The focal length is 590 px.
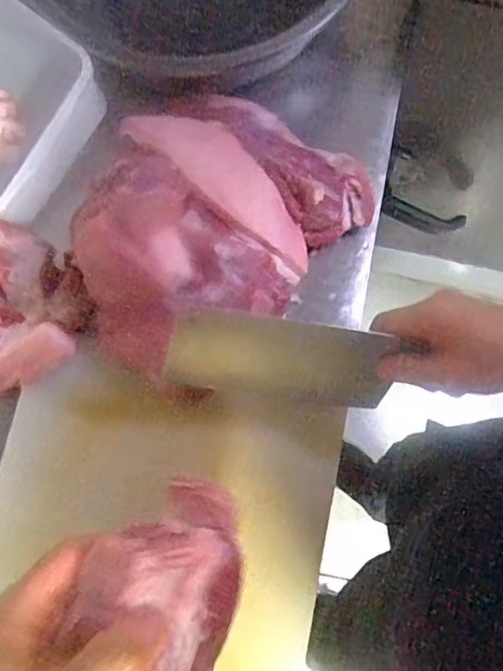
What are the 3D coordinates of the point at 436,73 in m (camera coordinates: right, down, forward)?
(0.205, -0.289, 0.668)

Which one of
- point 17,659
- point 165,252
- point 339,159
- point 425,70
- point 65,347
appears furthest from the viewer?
point 425,70

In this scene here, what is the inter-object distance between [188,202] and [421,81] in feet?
1.167

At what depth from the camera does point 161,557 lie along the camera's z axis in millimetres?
266

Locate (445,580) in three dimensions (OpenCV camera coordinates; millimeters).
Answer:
(152, 191, 453)

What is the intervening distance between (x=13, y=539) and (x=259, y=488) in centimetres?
21.1

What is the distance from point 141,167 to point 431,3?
0.316 m

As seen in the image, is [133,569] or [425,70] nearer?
[133,569]

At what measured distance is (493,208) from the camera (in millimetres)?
877

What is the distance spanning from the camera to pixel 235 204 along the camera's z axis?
20.47 inches

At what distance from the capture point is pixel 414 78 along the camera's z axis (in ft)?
2.244

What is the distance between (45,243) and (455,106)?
0.497 metres

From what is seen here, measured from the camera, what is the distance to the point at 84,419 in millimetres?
526

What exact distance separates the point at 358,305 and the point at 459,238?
1.561 feet

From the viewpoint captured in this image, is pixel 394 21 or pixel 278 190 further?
pixel 394 21

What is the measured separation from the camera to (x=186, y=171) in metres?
0.510

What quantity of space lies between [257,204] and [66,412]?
24.8 centimetres

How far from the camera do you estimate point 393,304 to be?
4.203 feet

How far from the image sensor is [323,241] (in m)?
0.562

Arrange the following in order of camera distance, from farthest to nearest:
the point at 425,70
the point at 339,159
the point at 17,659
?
the point at 425,70, the point at 339,159, the point at 17,659

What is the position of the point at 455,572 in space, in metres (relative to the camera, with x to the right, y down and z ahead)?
(0.159, 0.185, 0.455)

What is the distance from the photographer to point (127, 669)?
0.783 feet

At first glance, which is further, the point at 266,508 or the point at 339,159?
the point at 339,159
